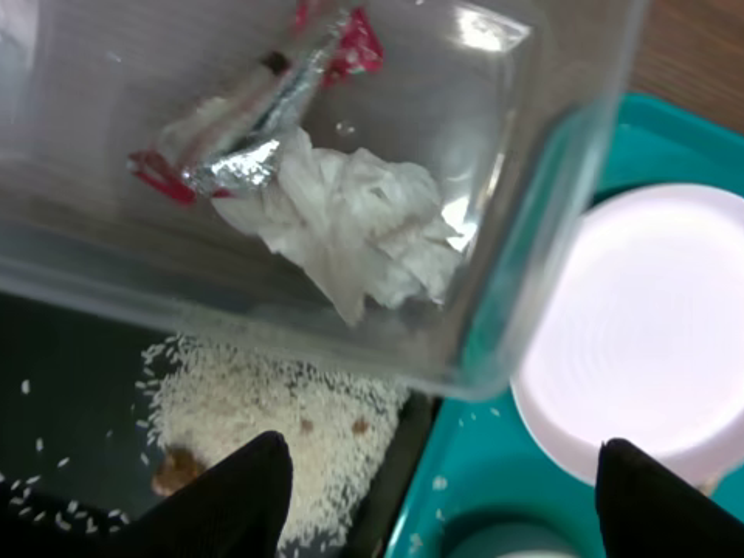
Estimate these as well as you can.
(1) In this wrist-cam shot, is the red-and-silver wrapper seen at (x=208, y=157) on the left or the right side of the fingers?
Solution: It's left for the red-and-silver wrapper seen at (x=208, y=157).
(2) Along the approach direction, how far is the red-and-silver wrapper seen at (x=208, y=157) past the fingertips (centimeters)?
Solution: Approx. 14.3 centimeters.
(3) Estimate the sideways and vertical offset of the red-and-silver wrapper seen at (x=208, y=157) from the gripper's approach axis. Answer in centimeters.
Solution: It's 10.0 centimeters to the left and 2.6 centimeters up in the gripper's frame.
